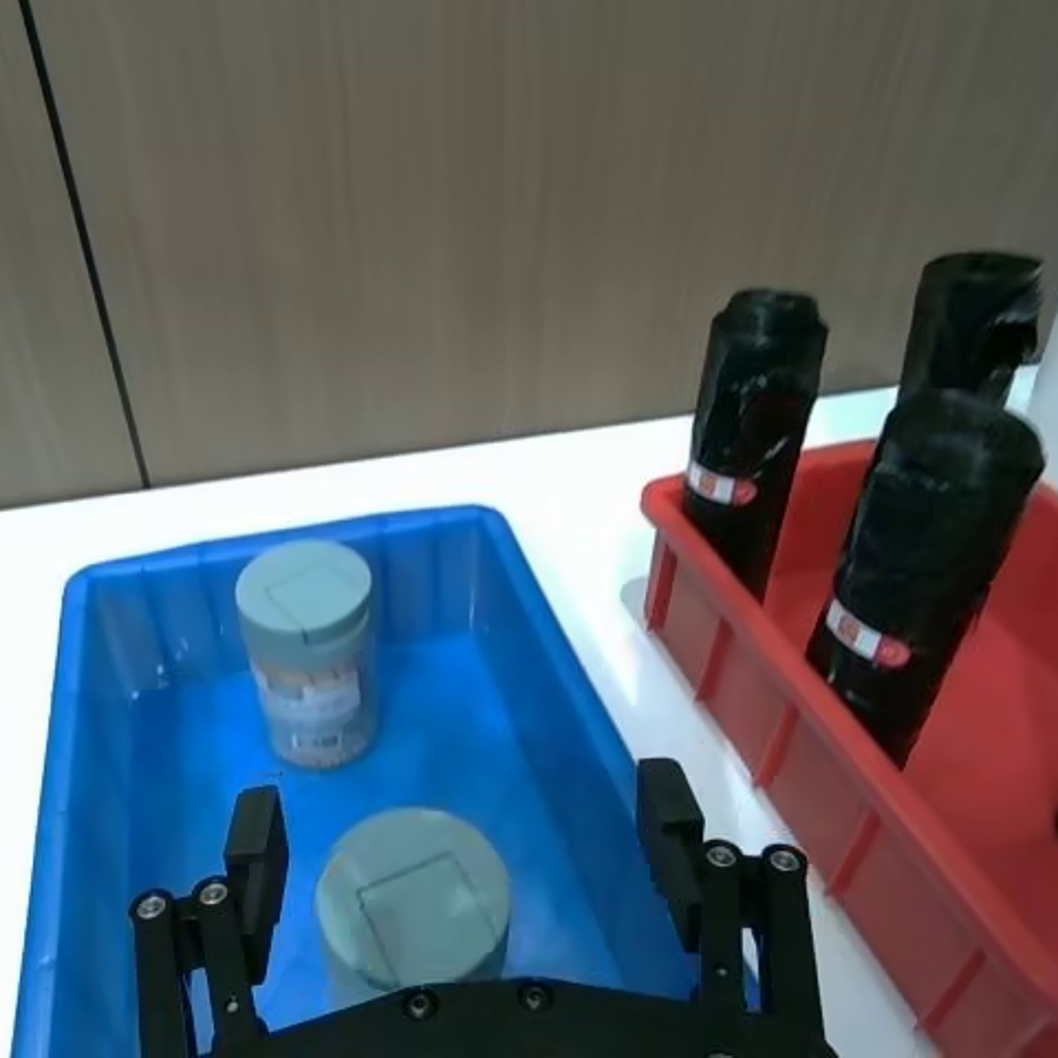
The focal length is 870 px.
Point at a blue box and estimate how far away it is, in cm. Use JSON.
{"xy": [497, 737], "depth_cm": 34.8}
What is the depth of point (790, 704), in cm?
29.8
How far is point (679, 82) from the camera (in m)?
0.443
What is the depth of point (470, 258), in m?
0.471
